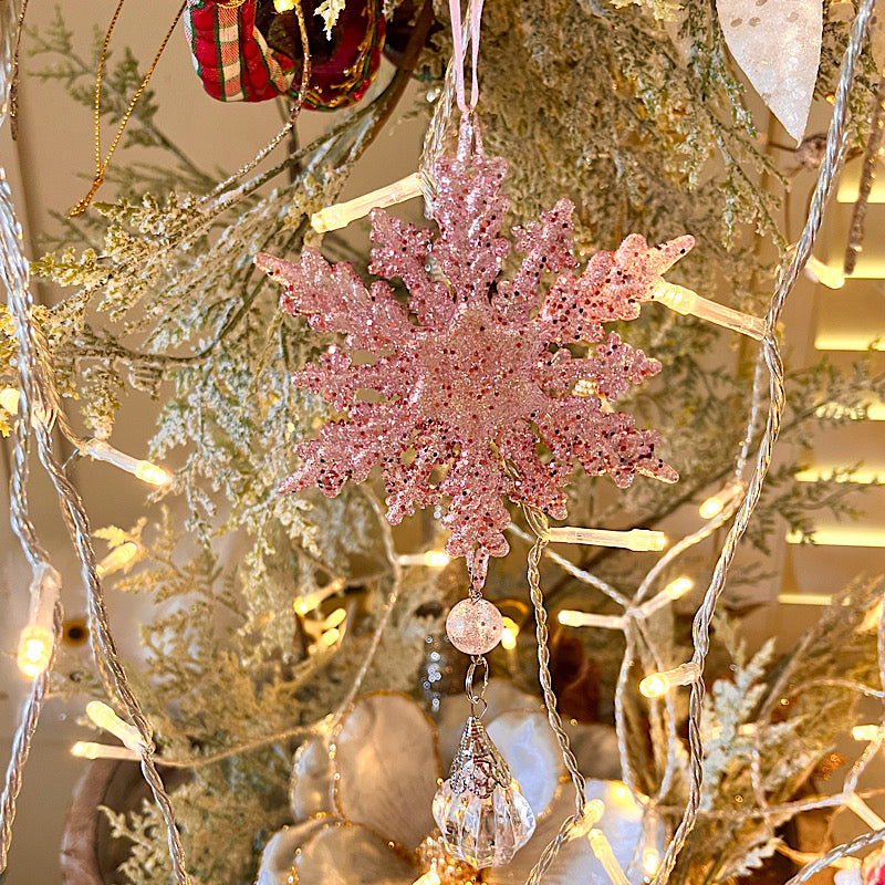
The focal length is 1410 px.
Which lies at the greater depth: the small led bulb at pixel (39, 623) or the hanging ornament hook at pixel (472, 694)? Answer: The hanging ornament hook
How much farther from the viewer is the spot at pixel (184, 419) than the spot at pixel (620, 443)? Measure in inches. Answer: 4.3 in
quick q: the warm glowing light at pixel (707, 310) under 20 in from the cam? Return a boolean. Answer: True
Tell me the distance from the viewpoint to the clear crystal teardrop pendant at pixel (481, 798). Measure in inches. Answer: 12.8 in
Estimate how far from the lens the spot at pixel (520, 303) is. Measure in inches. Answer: 11.3 in
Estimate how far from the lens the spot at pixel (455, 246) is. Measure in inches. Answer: 11.3 in
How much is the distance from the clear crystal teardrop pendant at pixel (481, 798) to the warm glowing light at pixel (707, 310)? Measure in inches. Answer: 4.8 in
